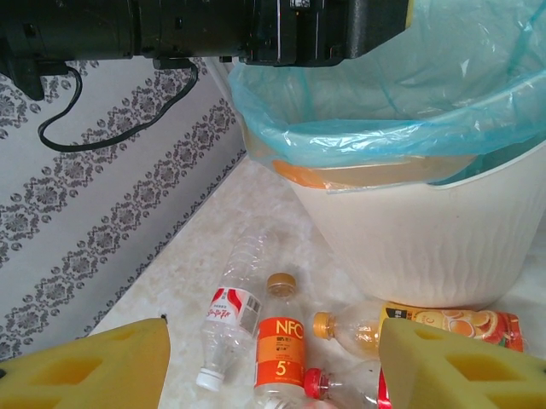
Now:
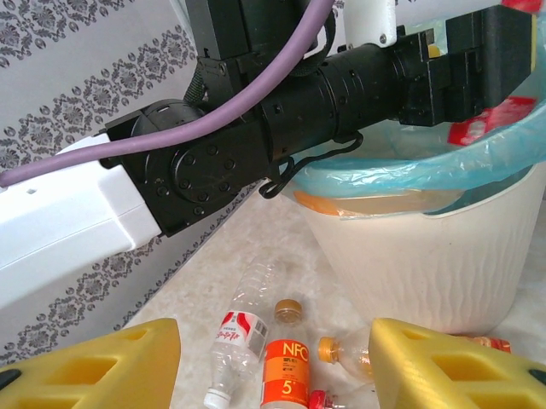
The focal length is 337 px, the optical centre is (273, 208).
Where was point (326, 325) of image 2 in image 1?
[322, 298]
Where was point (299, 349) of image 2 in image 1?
[293, 327]
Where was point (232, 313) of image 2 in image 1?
[222, 290]
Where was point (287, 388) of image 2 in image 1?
[282, 369]
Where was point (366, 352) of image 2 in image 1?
[363, 329]
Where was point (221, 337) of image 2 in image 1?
[211, 316]
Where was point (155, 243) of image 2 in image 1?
[143, 216]
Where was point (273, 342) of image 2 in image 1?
[266, 320]
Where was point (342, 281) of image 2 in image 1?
[336, 255]
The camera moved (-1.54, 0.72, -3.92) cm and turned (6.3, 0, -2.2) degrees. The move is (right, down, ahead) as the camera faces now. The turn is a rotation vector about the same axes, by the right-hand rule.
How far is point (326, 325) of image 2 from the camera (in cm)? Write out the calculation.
Same point in image 1: (322, 298)
Lens distortion: small
With the camera's turn undone = (322, 298) rotated by (-6.3, 0, 2.2) degrees = (319, 341)
Shift in y = 341 - 325 = 16 px
Pixels from centre = 341 - 208 = 133 px
Depth = (focal length * move down - pixels from centre * move ahead) / shift = (337 * 0.72 - 133 * (-3.92)) / 16 = (242.64 - (-521.36)) / 16 = 764 / 16 = 47.8 cm
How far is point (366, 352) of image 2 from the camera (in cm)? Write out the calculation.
Same point in image 1: (363, 329)
Lens distortion: small
With the camera's turn undone = (363, 329) rotated by (-6.3, 0, 2.2) degrees = (362, 376)
Shift in y = 376 - 352 = 24 px
Pixels from centre = 376 - 208 = 168 px
Depth = (focal length * move down - pixels from centre * move ahead) / shift = (337 * 0.72 - 168 * (-3.92)) / 24 = (242.64 - (-658.56)) / 24 = 901.2 / 24 = 37.6 cm
